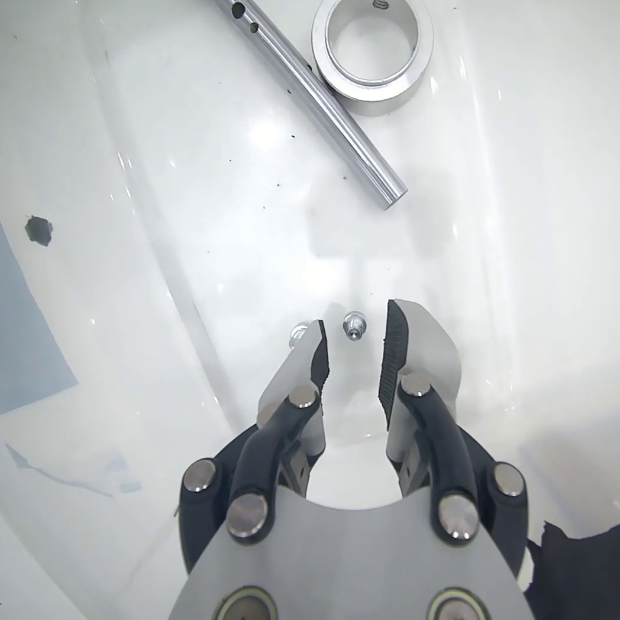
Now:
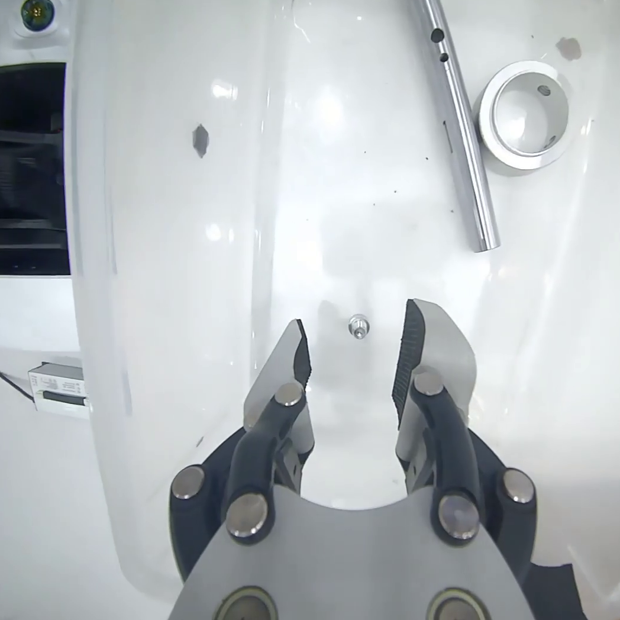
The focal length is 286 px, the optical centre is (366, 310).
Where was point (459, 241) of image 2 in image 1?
[366, 205]
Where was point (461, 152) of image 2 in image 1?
[319, 112]
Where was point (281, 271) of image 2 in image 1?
[209, 312]
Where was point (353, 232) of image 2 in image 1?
[258, 245]
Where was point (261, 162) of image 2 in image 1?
[141, 218]
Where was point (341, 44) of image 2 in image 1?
[161, 69]
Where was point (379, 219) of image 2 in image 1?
[277, 220]
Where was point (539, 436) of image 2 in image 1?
[555, 376]
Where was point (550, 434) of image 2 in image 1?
[567, 369]
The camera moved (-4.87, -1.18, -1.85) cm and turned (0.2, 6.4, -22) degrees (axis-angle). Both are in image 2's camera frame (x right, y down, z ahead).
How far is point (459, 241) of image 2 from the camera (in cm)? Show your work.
Match in image 1: (366, 205)
Lens distortion: small
Without the rotation = (366, 205) rotated by (-0.2, -6.4, 22) degrees = (374, 208)
Shift in x = 374 − 459 = -85 px
Pixels from centre = 374 − 366 = 8 px
Depth = (focal length × move right − pixels from centre × move ahead) / shift = (286 × (-4.87) − 8 × (-1.85)) / (-85) = (-1392.82 − (-14.8)) / (-85) = -1378.02 / (-85) = 16.2 cm
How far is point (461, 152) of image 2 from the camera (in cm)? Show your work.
Match in image 1: (319, 112)
Lens distortion: too large to triangulate
Depth by eye ≈ 14.7 cm
